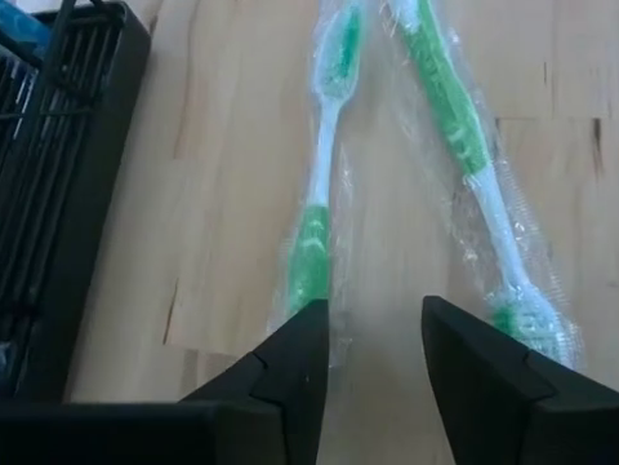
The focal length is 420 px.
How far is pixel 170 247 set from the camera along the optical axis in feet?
0.46

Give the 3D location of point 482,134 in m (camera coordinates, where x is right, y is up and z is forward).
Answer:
(0.050, 0.028, 0.117)

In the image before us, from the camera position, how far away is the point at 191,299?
0.437 ft

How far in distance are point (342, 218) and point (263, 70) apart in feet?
0.21

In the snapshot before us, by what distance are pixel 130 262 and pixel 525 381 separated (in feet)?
0.41

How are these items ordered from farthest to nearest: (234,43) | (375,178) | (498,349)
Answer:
(234,43), (375,178), (498,349)

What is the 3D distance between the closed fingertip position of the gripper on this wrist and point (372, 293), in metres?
0.008

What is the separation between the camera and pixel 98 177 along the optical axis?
0.480 ft

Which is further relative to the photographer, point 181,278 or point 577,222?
point 181,278

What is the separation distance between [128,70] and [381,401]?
0.14 m

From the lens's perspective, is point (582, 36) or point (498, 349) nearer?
point (498, 349)

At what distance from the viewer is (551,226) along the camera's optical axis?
0.346 feet

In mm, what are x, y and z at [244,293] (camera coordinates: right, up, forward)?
(-19, -19, 128)

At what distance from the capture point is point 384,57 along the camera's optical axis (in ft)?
0.45

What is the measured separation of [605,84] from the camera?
11.2 centimetres

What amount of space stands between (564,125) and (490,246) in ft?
0.14

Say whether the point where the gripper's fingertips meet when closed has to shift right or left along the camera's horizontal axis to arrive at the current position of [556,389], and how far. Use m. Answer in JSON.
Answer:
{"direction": "right", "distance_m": 0.018}

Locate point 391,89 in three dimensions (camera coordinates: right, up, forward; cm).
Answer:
(2.6, 4.6, 13.3)

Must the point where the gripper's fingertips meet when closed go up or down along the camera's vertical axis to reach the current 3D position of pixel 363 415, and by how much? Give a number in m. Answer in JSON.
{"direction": "down", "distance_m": 0.027}

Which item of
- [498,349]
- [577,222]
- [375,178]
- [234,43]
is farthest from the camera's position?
[234,43]

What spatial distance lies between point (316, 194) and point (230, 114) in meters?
0.05

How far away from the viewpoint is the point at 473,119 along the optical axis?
0.387ft

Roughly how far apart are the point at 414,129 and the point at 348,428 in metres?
0.09

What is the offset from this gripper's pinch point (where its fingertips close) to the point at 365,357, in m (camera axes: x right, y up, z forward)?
(-0.003, -0.013, 0.003)

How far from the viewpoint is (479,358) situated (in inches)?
2.79

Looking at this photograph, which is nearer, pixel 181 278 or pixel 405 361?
pixel 405 361

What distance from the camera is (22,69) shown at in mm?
169
